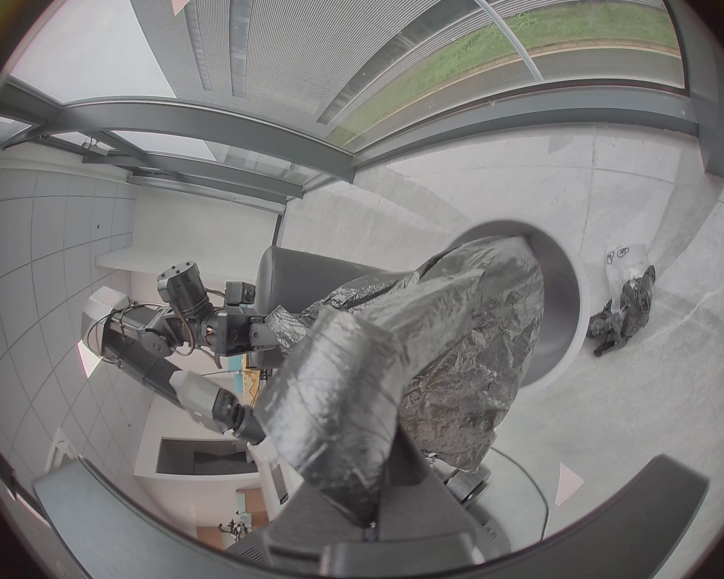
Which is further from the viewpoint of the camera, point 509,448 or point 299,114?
point 299,114

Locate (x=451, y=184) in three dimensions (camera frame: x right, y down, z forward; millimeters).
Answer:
(271, -323, 574)

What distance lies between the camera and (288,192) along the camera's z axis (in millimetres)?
2149

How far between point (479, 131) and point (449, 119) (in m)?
0.114

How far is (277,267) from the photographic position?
1.471 feet

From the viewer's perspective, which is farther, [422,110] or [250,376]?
[250,376]

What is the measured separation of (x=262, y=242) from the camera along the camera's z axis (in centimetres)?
322.7

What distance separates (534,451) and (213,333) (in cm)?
62.3

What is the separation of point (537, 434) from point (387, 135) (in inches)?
43.54

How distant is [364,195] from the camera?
3.343ft

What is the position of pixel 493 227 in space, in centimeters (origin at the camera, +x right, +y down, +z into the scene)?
(16.9, -8.1, 23.9)

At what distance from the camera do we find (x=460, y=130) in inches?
19.75

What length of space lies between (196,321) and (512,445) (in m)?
0.640

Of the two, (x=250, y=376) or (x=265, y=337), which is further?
(x=250, y=376)

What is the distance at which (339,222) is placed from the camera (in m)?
1.257

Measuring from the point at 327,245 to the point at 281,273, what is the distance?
99.4cm

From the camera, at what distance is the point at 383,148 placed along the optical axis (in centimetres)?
82.1

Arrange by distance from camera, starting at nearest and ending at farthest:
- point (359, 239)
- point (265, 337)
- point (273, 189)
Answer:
point (265, 337)
point (359, 239)
point (273, 189)

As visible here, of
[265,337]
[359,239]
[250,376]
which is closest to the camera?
[265,337]

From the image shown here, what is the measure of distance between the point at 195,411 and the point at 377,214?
929mm

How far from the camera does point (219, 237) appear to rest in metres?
2.826

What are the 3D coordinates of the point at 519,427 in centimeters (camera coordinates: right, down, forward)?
(33.9, 29.8, 33.3)

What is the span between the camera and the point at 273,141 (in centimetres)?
83.4
